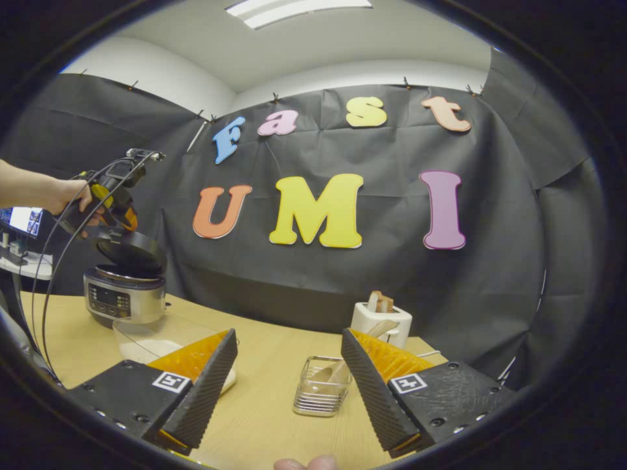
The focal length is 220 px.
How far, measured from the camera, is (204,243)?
947mm

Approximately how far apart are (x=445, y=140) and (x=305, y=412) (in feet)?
3.56

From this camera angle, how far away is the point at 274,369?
1.267ft

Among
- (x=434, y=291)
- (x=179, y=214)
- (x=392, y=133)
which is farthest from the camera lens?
(x=179, y=214)

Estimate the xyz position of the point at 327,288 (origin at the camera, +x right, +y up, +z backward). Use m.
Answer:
(0.052, -0.207, -0.726)

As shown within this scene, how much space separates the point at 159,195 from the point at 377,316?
4.427 ft

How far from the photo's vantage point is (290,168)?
0.92 m

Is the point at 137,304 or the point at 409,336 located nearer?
the point at 137,304

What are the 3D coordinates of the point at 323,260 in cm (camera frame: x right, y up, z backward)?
(3.7, -10.2, -75.6)

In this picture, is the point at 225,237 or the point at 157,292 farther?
the point at 225,237

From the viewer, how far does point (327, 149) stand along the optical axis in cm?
88.1

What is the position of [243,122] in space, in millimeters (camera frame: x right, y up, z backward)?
(-413, 827, -1139)

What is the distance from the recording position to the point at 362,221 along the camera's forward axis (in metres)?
0.75

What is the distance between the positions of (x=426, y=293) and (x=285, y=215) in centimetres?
62.9

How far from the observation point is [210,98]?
1.51m

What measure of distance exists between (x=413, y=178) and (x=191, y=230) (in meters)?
1.08

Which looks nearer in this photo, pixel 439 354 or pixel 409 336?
pixel 439 354

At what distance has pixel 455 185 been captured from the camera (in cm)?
65.4

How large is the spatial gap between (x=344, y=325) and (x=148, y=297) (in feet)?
2.06

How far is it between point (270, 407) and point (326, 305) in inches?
19.53

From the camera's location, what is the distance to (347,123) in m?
0.90

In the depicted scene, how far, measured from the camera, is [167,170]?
1.09 meters

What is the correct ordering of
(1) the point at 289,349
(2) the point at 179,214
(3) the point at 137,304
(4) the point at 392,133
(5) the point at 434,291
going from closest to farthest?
(3) the point at 137,304, (1) the point at 289,349, (5) the point at 434,291, (4) the point at 392,133, (2) the point at 179,214
